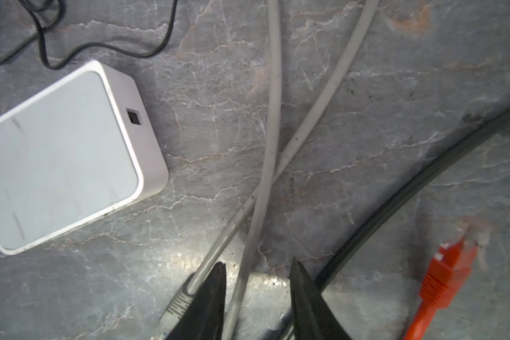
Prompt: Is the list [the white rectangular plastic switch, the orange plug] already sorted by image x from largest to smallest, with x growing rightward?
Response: no

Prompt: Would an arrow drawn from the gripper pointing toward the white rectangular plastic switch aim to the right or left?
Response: left

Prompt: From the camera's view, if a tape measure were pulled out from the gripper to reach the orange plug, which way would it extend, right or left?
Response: right

